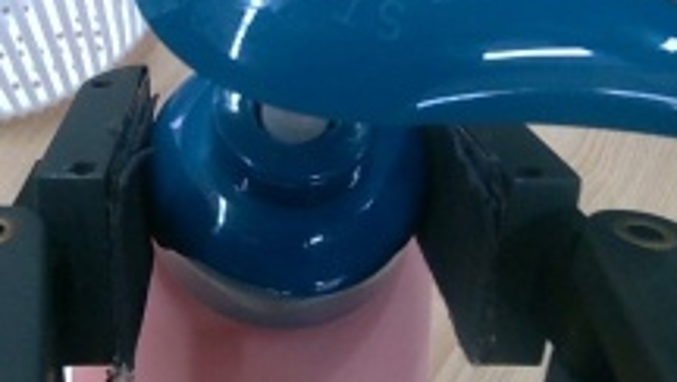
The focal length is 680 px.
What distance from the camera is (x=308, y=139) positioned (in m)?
0.09

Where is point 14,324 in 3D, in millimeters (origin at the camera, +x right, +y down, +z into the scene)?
(-29, 12, 59)

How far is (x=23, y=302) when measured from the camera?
61 millimetres

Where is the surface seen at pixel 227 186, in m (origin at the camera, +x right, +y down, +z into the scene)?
(-0.015, -0.001, 0.089)

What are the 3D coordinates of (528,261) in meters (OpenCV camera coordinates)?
(0.022, 0.008, 0.086)

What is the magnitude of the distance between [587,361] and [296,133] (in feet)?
0.13

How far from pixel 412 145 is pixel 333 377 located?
1.47 inches

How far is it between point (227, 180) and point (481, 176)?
32mm

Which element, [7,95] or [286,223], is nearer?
[286,223]

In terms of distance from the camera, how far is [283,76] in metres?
0.06

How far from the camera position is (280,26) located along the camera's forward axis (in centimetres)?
5.8

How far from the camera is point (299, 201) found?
0.291 ft

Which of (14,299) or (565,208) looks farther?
(565,208)

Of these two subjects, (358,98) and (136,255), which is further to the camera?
(136,255)

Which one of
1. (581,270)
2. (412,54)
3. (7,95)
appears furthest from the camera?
(7,95)

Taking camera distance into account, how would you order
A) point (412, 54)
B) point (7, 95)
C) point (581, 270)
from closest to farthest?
point (412, 54), point (581, 270), point (7, 95)

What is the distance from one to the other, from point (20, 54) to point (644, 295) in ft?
0.69

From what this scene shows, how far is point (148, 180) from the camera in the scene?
9.6cm

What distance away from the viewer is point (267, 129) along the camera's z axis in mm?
84

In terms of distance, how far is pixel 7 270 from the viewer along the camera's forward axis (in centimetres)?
6.5

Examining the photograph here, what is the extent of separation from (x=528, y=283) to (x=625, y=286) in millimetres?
17

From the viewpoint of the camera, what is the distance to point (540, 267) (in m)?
0.09

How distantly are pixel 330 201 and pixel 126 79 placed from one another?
0.130 feet
